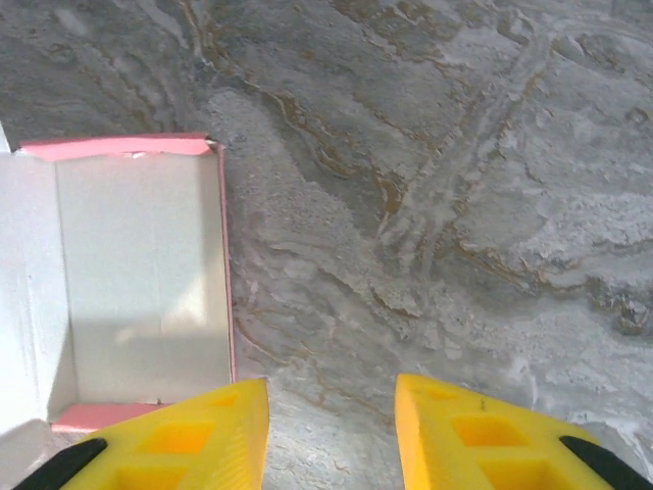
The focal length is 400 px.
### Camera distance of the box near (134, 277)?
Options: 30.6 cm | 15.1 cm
30.6 cm

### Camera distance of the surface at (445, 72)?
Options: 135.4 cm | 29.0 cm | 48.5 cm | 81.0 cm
29.0 cm

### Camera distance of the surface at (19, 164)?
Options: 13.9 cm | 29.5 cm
29.5 cm

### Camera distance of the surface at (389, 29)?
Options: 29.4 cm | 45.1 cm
29.4 cm

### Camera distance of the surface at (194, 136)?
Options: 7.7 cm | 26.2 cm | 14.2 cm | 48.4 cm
26.2 cm

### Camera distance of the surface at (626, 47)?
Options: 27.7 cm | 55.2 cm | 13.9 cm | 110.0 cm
27.7 cm

